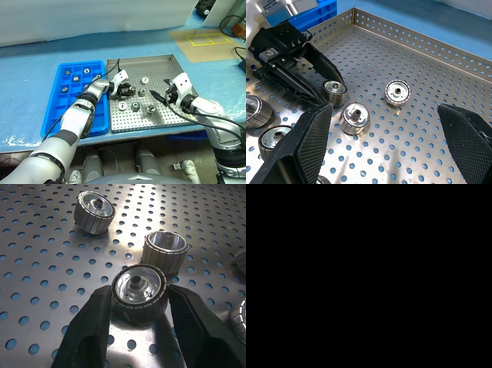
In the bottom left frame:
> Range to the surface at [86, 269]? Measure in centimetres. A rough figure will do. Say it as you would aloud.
thirteen centimetres
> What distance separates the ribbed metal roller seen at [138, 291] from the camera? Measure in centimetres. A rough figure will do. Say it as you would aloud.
ten centimetres
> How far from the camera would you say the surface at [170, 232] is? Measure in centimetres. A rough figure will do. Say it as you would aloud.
thirteen centimetres
